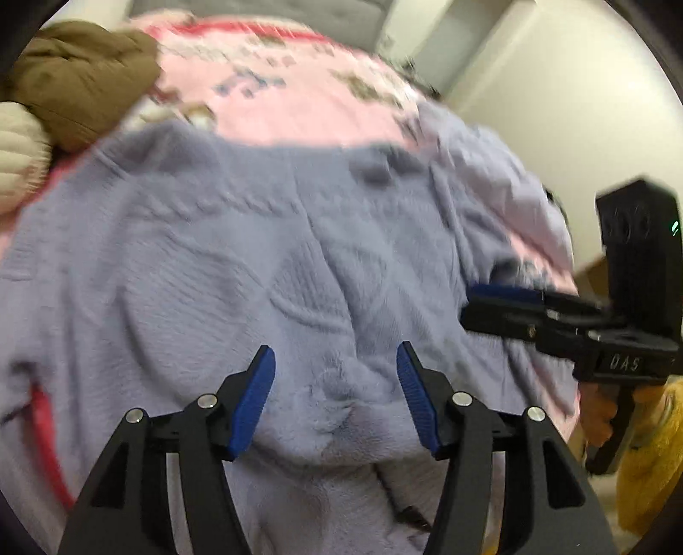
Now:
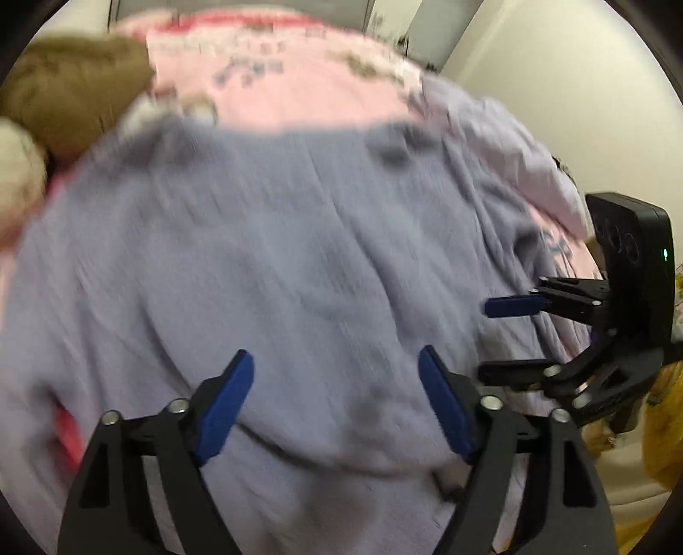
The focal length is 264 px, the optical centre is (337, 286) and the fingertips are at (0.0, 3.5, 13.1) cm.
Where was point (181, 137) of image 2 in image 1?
[177, 141]
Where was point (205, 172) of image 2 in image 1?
[194, 176]
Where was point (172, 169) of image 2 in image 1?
[165, 170]
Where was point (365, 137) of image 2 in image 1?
[349, 156]
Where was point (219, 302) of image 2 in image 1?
[194, 305]
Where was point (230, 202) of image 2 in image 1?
[214, 208]
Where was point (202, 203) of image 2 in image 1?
[188, 206]
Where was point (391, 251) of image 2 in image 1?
[360, 269]
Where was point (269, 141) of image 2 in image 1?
[258, 153]
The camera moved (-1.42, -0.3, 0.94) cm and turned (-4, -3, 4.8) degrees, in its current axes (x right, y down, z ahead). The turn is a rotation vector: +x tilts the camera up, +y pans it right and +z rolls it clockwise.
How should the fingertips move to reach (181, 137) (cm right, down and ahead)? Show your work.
In image 1: (177, 141)
Lens distortion: too large to triangulate
Depth by eye ≈ 16.6 cm
Right of the camera ≈ -13.2 cm
Down from the camera ≈ -12.6 cm
From the fingertips = (right, down, depth) - fingertips = (-13.2, -12.6, 16.6) - (0.0, 3.5, 13.1) = (-13.2, -16.1, 3.5) cm
Between the fingers? no
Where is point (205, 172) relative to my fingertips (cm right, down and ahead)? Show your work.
In image 1: (194, 176)
Lens distortion: too large to triangulate
Depth by eye ≈ 17.1 cm
Right of the camera ≈ -10.3 cm
Down from the camera ≈ -8.9 cm
From the fingertips = (right, down, depth) - fingertips = (-10.3, -8.9, 17.1) - (0.0, 3.5, 13.1) = (-10.3, -12.4, 4.0) cm
Between the fingers? no
